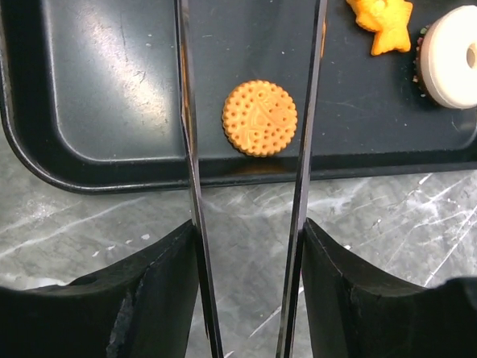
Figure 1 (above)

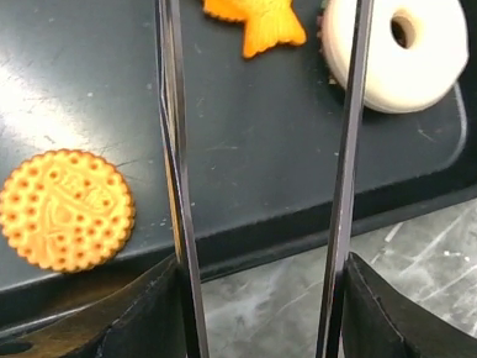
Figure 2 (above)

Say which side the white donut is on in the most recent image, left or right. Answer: Right.
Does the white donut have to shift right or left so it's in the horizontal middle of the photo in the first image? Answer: Left.
